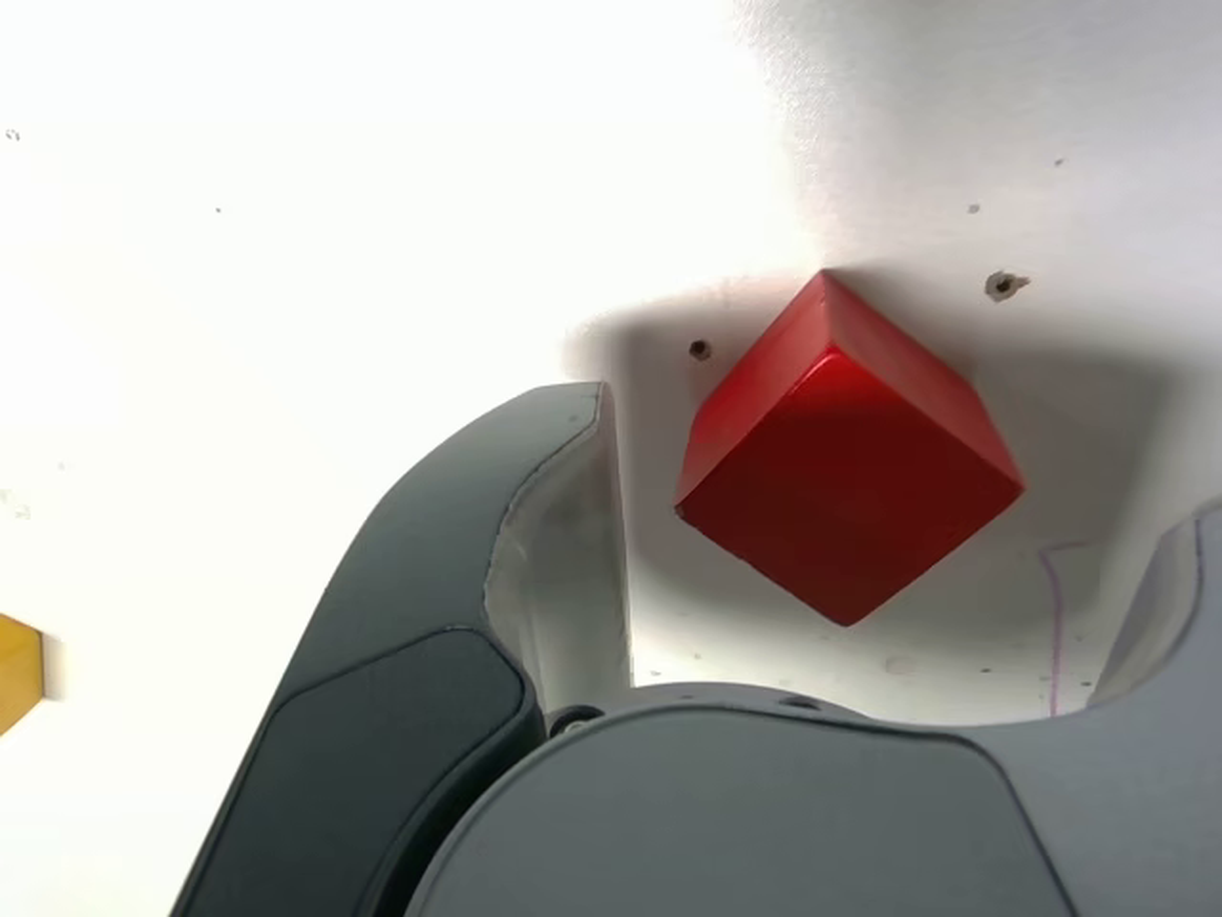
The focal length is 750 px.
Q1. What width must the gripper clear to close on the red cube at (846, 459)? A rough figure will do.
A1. 0.05 meters

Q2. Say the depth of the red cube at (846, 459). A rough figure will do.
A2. 0.12 meters

